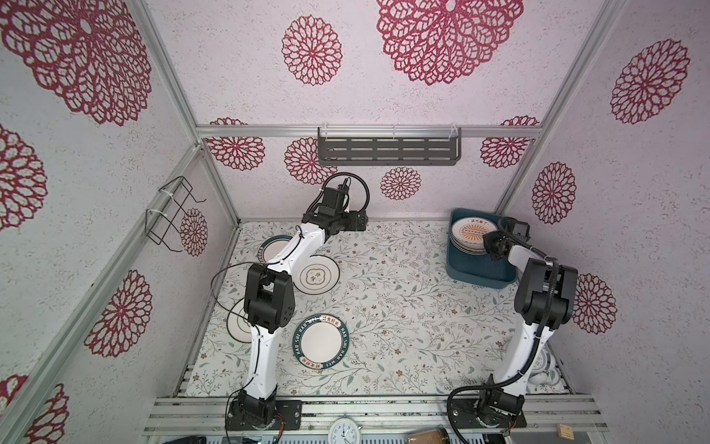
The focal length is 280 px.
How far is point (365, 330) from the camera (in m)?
0.919
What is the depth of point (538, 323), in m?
0.598
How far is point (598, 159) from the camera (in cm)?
76.7
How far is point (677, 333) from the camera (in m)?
0.580
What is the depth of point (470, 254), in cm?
109.0
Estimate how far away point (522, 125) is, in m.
0.964
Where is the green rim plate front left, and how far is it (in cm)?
(320, 349), 86.8 cm
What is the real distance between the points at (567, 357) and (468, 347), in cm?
31.1
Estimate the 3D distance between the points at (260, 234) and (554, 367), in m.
1.140
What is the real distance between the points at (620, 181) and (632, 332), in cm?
38.2
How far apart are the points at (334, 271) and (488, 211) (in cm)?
75.4
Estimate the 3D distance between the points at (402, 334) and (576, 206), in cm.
67.4
